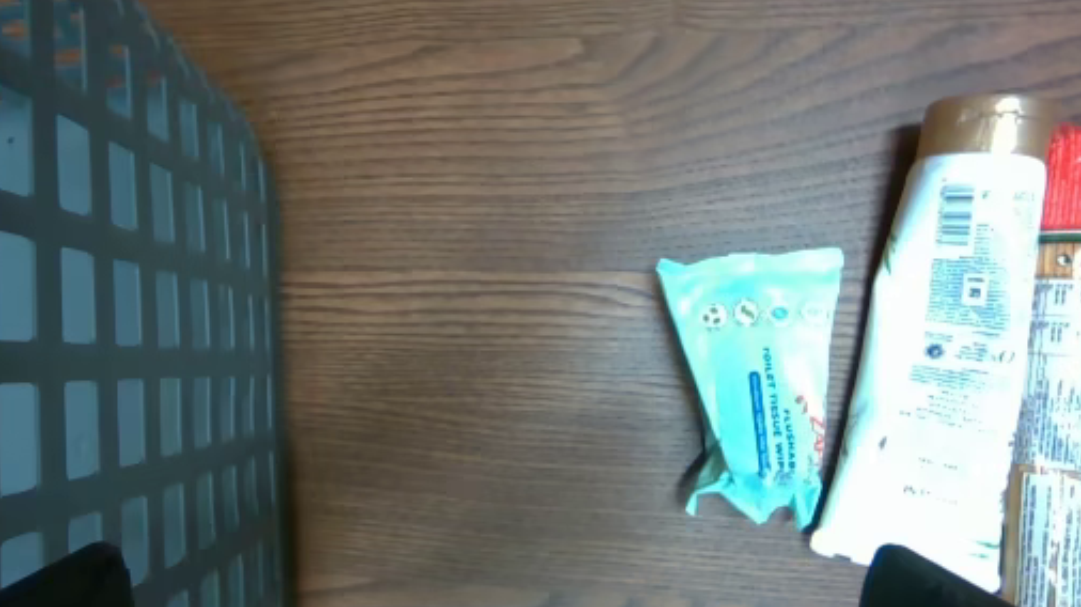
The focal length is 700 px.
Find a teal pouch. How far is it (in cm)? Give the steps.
Pixel: (748, 302)
Opposite edges: (750, 256), (768, 518)
Size in the image = √((768 - 750)² + (518 - 256)²) = 263 px
Physical size ≈ 12.0 cm
Depth = focal length · physical size / size in the image = 700 · 12.0 / 263 = 31.9 cm
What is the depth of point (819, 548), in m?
0.32
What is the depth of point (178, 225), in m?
0.25
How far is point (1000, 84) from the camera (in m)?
0.33
